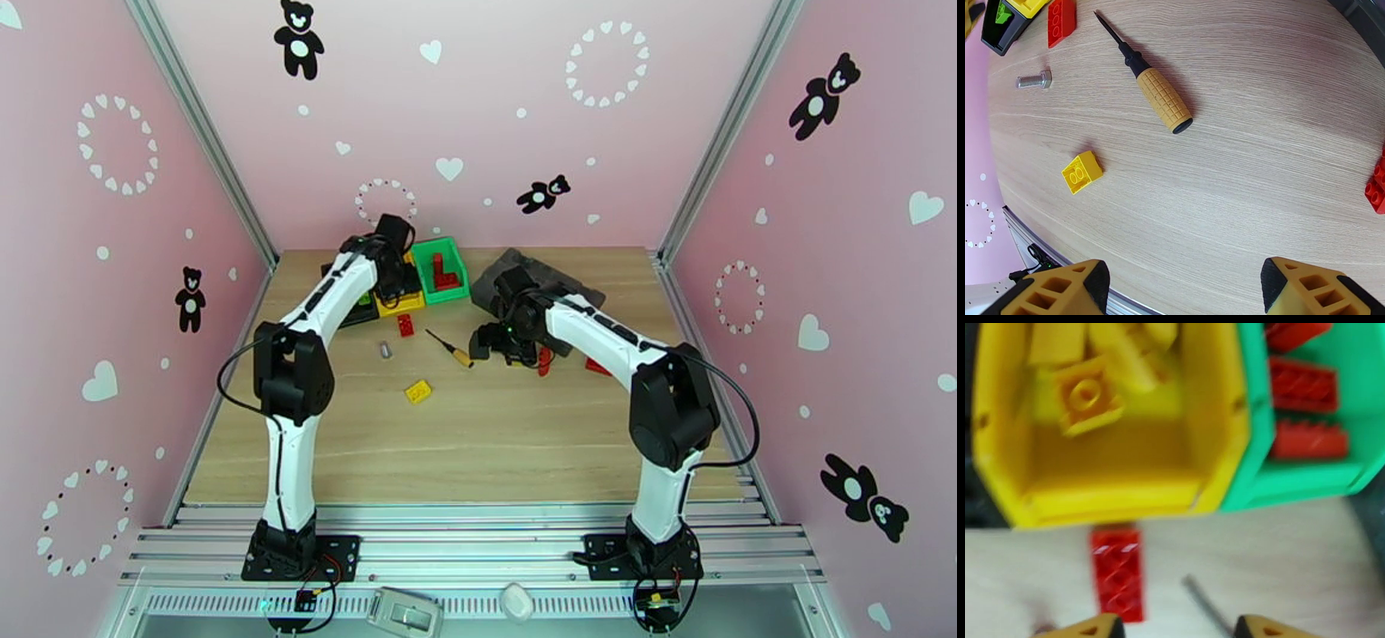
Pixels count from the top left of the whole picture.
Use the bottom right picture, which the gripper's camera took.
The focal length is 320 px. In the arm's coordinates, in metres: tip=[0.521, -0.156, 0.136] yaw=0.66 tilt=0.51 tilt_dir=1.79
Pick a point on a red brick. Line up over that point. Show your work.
Red brick: pixel (1118, 574)
Going straight down, the gripper lands at: (1140, 547)
Offset right in the picture ≈ -0.014 m
Offset up in the picture ≈ -0.018 m
Picture right, in the arm's axes = (cos(yaw), sin(yaw)) = (cos(0.66), sin(0.66)) = (0.790, 0.613)
Picture up, in the arm's axes = (-sin(yaw), cos(yaw)) = (-0.613, 0.790)
Move = offset right × picture right + offset up × picture up = -0.014 × (0.790, 0.613) + (-0.018) × (-0.613, 0.790) = (0.000, -0.023) m
New position = tip + move = (0.521, -0.156) + (0.000, -0.023) = (0.521, -0.179) m
Length of the move = √(0.000² + (-0.023)²) = 0.023 m
Already lined up (within 0.02 m)? 0.023 ≥ 0.02, so no
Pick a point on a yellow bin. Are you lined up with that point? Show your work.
Yellow bin: pixel (1106, 496)
Going straight down, the gripper lands at: (1140, 547)
Offset right in the picture ≈ -0.020 m
Offset up in the picture ≈ 0.033 m
Picture right, in the arm's axes = (cos(yaw), sin(yaw)) = (cos(0.66), sin(0.66)) = (0.790, 0.613)
Picture up, in the arm's axes = (-sin(yaw), cos(yaw)) = (-0.613, 0.790)
Move = offset right × picture right + offset up × picture up = -0.020 × (0.790, 0.613) + 0.033 × (-0.613, 0.790) = (-0.036, 0.014) m
New position = tip + move = (0.521, -0.156) + (-0.036, 0.014) = (0.485, -0.142) m
Length of the move = √((-0.036)² + 0.014²) = 0.039 m
Lined up (within 0.02 m)? 0.039 ≥ 0.02, so no
